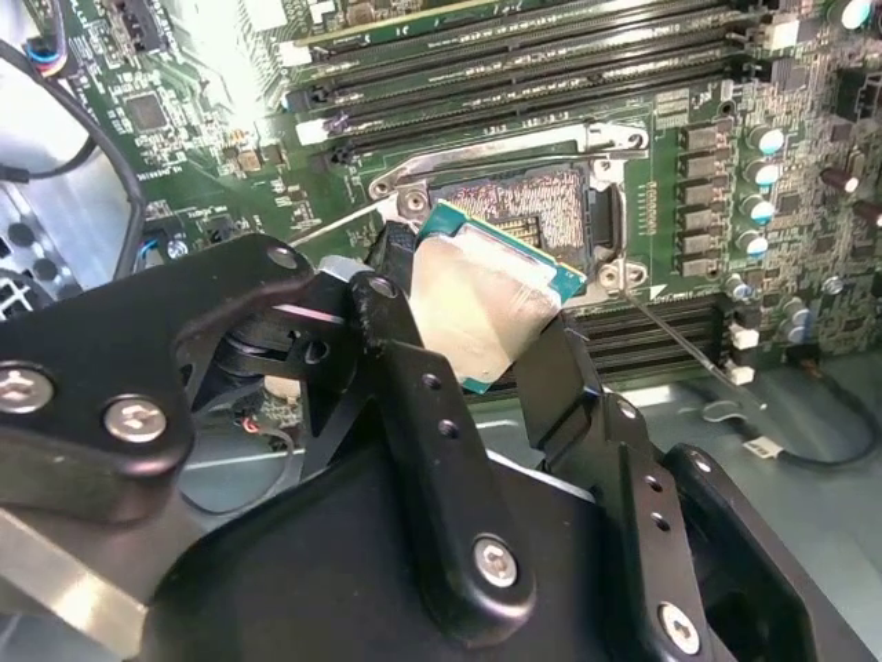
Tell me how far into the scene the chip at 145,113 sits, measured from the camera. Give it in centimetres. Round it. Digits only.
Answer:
19
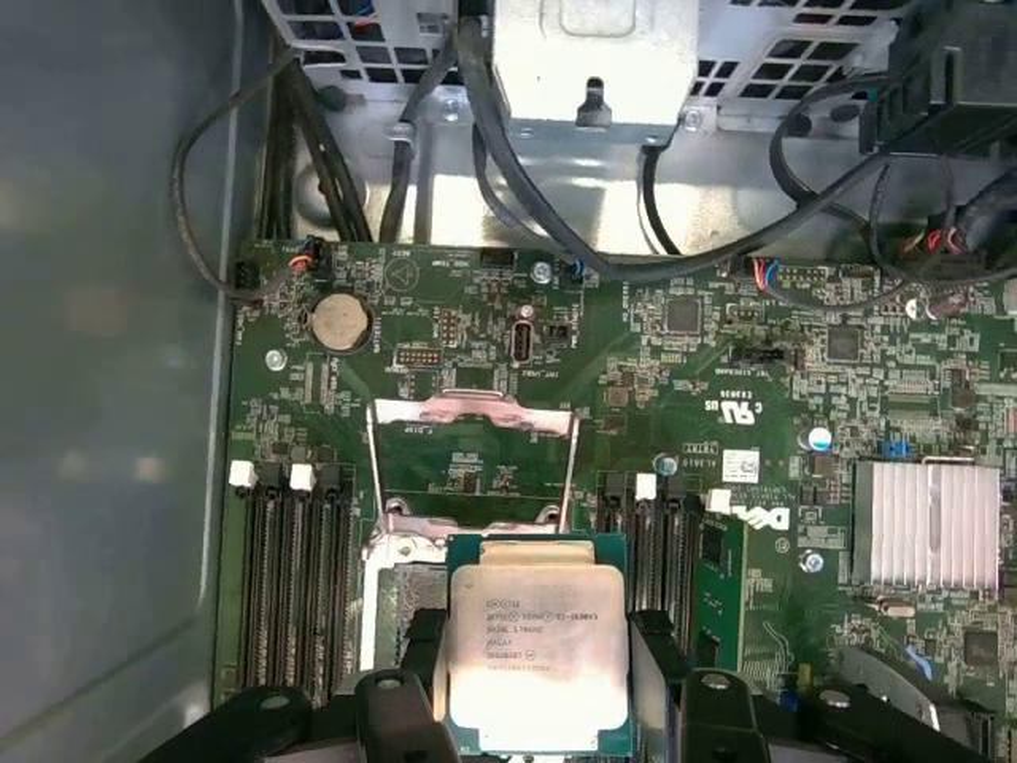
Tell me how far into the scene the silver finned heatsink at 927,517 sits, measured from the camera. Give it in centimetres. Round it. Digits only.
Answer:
21
